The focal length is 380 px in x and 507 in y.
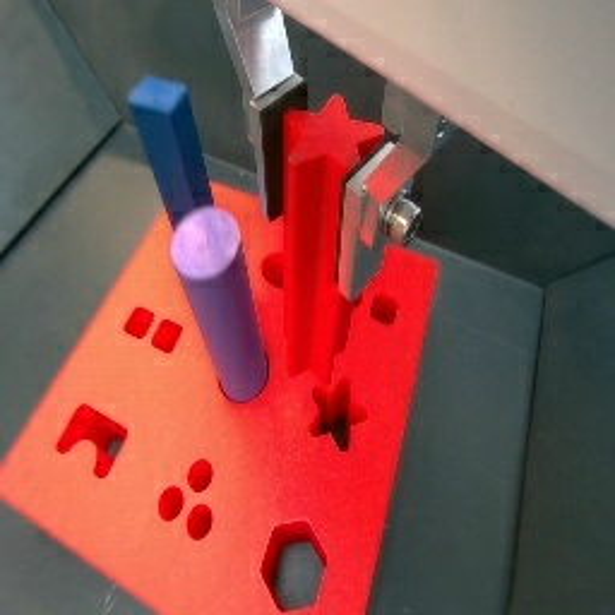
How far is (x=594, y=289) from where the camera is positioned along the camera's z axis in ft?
0.94

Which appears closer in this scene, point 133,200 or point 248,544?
point 248,544

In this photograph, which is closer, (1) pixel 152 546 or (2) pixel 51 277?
(1) pixel 152 546

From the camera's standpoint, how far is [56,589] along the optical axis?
24.9 cm

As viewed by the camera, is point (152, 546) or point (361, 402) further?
point (361, 402)

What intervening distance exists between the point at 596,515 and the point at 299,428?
0.18m

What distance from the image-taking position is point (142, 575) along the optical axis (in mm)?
205

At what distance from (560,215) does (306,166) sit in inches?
10.51

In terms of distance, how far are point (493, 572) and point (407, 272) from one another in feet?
0.53

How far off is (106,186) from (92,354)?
8.28 inches

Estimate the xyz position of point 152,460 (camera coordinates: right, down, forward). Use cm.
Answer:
(-9.2, 7.1, 23.2)

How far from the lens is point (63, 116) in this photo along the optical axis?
0.43 metres

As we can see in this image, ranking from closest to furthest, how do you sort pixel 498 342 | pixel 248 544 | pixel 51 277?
pixel 248 544
pixel 498 342
pixel 51 277

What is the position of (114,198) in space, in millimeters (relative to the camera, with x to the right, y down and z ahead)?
(-206, -90, 411)

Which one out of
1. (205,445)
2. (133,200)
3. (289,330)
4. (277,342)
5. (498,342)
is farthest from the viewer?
(133,200)

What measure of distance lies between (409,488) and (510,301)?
159 millimetres

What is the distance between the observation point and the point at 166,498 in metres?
0.23

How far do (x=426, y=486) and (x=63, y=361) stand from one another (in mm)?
308

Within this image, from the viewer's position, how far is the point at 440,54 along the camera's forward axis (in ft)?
0.23

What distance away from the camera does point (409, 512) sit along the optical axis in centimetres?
25.9

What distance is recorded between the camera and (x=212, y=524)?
0.21 m

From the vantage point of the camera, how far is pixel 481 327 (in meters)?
0.32

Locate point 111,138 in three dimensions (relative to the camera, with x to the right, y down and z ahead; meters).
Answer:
(-0.232, -0.156, 0.456)
